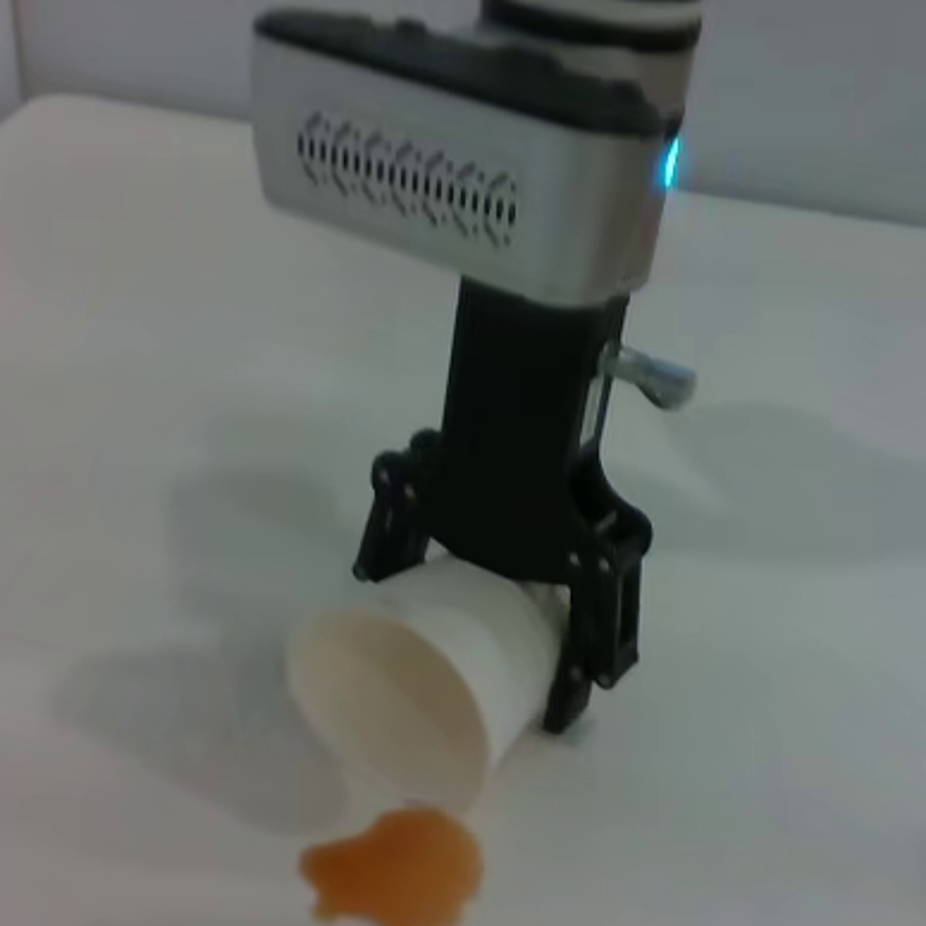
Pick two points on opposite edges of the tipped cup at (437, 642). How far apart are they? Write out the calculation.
Real size ≈ 7.4 cm
Edges: (347, 765), (489, 573)
Size in pixels = √((489 − 347)² + (765 − 573)²) = 239 px
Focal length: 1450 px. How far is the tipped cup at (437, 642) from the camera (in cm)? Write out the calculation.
Depth = focal length × real size / size in pixels = 1450 × 7.4 / 239 = 44.9 cm
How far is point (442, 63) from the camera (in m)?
0.34
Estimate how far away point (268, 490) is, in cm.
57.7
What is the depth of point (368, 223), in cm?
36.8
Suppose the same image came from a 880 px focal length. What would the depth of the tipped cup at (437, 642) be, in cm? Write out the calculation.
Depth = focal length × real size / size in pixels = 880 × 7.4 / 239 = 27.2 cm
